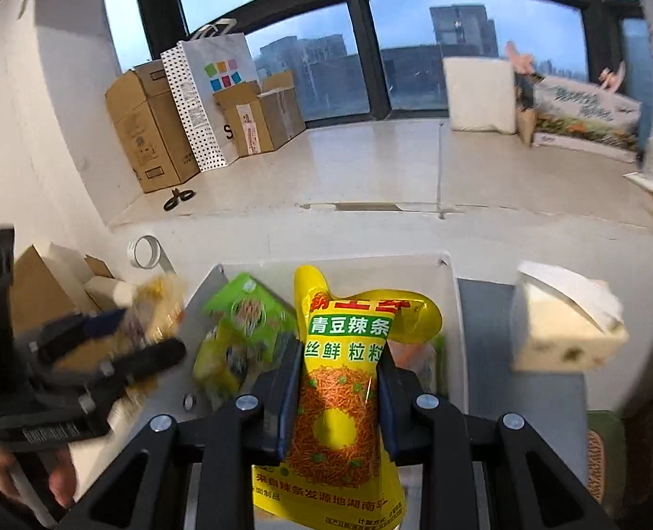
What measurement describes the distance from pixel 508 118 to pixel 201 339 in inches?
28.47

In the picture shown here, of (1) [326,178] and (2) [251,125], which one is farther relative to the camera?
(2) [251,125]

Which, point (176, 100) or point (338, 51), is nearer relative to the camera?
point (176, 100)

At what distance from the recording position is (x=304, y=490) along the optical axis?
0.083 m

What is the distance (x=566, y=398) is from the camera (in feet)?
0.699

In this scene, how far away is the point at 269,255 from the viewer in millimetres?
505

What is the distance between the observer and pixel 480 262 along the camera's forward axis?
36.1 centimetres

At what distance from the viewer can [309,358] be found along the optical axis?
10.6cm

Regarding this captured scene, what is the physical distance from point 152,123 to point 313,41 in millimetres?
539

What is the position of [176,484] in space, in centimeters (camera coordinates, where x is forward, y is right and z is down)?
(5.1, -3.9, 5.6)

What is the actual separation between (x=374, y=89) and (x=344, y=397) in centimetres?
87.4

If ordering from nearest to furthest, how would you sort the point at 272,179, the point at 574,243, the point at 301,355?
the point at 301,355 < the point at 574,243 < the point at 272,179

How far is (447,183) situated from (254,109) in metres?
0.536

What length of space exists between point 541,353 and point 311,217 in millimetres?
350

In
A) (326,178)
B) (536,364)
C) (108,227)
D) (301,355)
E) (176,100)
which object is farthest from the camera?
(108,227)

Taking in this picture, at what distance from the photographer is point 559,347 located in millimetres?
214

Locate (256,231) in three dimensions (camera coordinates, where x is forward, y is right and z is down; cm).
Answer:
(47.8, -11.9, -5.8)

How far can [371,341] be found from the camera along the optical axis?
4.04 inches

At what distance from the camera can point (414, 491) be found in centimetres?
19.9

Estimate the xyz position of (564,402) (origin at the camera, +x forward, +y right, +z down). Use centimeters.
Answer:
(21.0, 26.5, 15.2)

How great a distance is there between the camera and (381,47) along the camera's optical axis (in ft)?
2.157

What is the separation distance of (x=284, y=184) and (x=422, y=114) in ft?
1.681

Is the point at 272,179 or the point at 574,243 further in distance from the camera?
the point at 272,179
